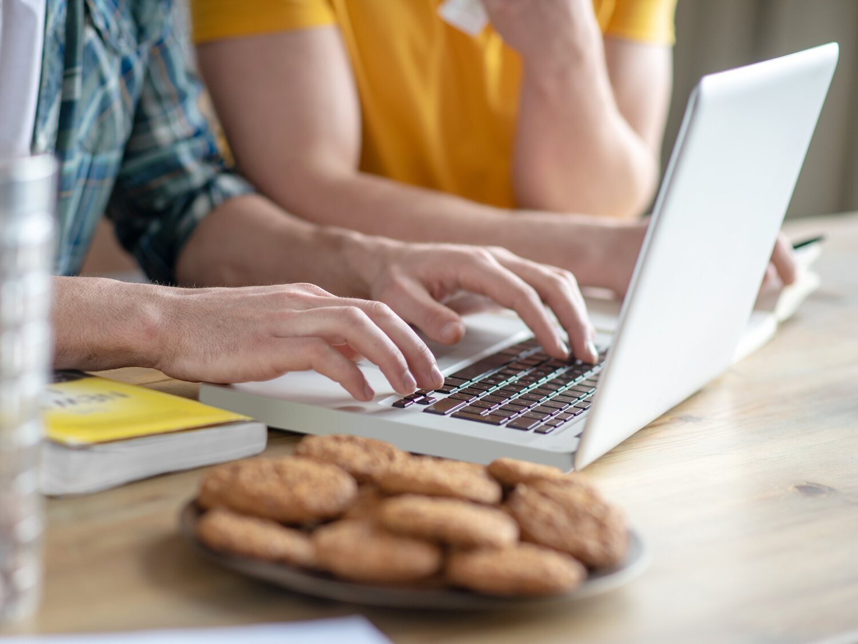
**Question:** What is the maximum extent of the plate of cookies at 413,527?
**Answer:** I'd put the plate of cookies at 413,527 at 21.6 cm.

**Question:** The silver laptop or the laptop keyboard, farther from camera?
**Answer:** My answer is the laptop keyboard.

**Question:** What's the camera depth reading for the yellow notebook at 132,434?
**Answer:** 78.8 cm or so.

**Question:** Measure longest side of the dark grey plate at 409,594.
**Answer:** I'd put the dark grey plate at 409,594 at 20.4 cm.

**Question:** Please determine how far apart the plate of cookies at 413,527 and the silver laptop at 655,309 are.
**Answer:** About 21.5 cm, straight-line.

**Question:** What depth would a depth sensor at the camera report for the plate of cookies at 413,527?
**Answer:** I'd estimate 67.3 cm.

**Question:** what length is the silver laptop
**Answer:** Estimated 39.1 cm.

